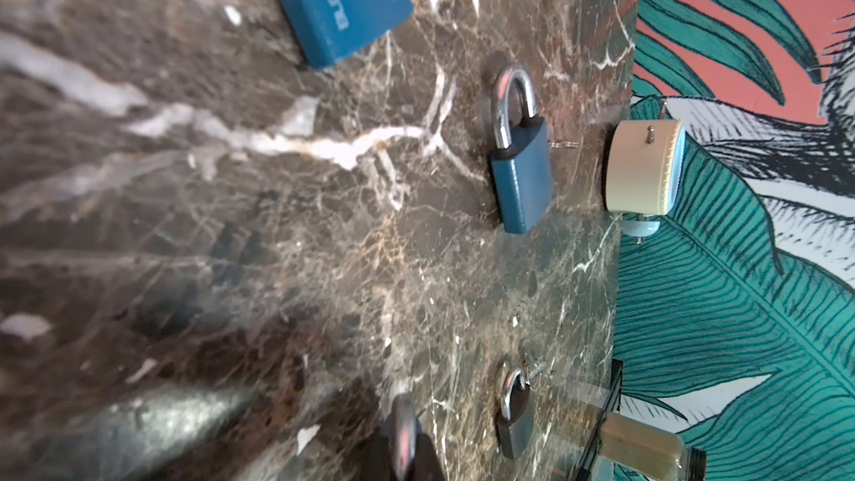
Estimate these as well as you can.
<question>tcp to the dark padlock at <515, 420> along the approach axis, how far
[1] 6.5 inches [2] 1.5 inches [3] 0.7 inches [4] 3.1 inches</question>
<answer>4</answer>
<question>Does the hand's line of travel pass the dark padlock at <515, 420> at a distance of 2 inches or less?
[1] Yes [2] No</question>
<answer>2</answer>
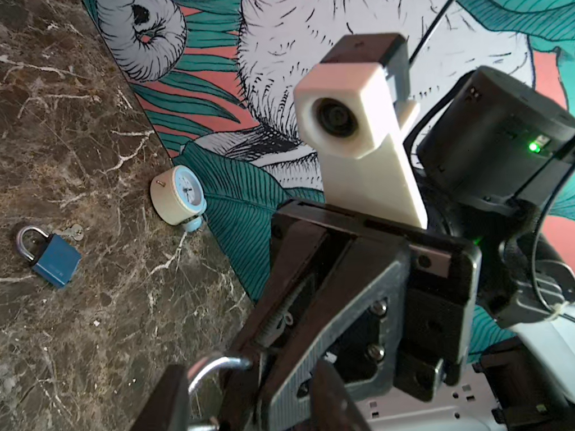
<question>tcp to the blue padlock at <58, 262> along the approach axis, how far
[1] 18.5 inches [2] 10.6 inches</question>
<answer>2</answer>
